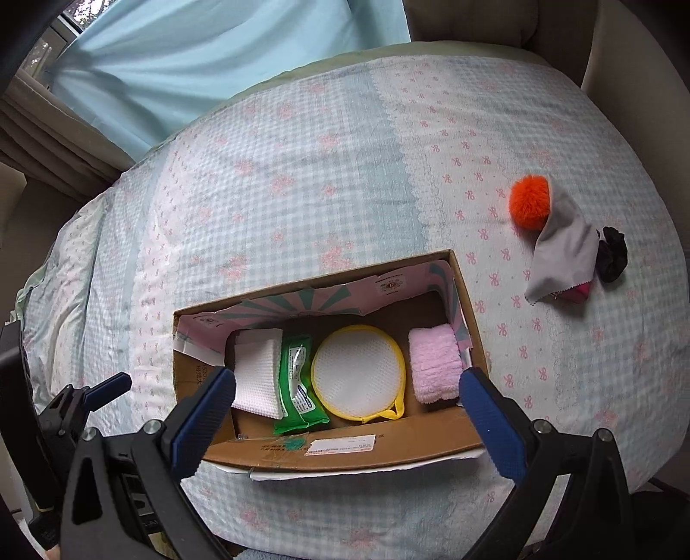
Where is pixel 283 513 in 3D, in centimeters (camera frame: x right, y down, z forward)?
(-8.8, 31.1, 27.4)

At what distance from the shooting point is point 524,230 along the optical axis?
0.284m

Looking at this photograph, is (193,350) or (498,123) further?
(498,123)

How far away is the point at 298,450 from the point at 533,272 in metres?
0.331

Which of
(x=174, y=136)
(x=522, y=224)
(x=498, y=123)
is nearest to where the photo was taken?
(x=522, y=224)

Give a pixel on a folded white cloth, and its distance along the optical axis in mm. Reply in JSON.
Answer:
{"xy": [259, 375], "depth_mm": 295}

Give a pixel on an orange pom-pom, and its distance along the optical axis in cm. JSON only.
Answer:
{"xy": [529, 201], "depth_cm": 24.5}

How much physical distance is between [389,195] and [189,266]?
0.364m

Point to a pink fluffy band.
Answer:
(433,363)

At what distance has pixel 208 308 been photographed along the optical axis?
268 mm

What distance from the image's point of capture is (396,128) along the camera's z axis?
0.371m

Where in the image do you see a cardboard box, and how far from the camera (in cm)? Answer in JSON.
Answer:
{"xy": [327, 456], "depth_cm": 20.7}

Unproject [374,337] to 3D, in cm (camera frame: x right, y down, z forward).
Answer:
(3.2, 4.7, 29.2)

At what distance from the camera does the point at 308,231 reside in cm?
36.8

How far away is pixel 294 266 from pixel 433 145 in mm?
282

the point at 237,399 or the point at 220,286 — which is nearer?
the point at 237,399

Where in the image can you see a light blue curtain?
(194, 56)

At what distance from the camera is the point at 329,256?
0.351 meters

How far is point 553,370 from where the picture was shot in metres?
0.235

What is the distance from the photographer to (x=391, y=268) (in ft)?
0.744

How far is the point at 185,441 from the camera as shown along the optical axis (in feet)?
0.220

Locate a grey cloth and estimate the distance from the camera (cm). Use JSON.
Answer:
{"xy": [560, 254], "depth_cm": 23.2}

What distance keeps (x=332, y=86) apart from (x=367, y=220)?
1.194 feet
